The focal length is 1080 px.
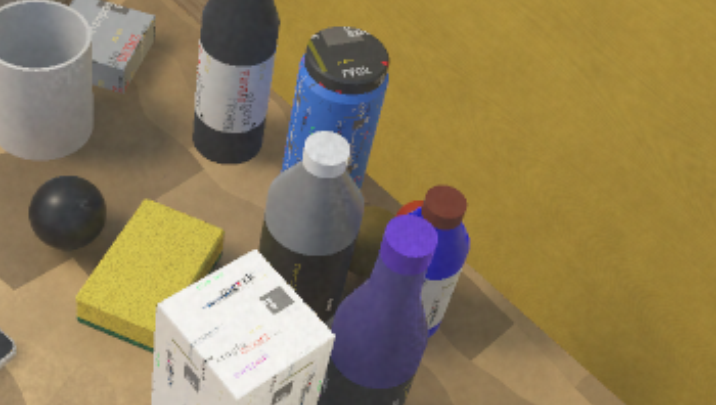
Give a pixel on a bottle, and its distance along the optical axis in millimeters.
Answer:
(375, 352), 651 millimeters

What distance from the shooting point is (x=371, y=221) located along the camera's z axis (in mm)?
835

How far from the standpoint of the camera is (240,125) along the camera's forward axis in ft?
2.91

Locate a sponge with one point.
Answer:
(148, 271)

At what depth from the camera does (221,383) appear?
0.56 metres

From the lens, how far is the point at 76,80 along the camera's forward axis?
0.85m

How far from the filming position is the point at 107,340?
0.80 meters

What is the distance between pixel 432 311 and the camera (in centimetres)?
81.1

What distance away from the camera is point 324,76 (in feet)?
2.62
